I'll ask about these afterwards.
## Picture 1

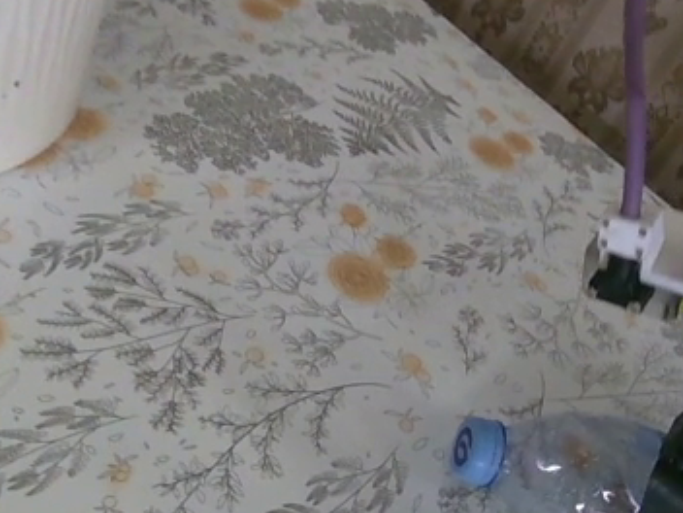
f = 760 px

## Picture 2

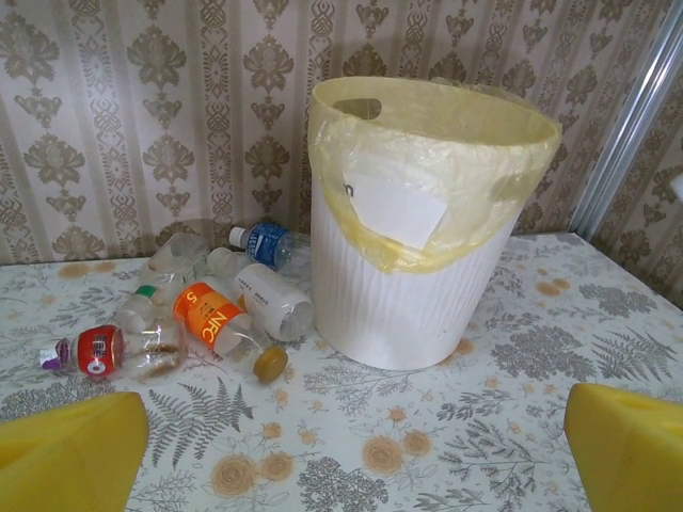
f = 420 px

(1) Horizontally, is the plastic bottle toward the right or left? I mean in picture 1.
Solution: right
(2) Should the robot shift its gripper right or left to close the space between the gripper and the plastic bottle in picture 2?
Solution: left
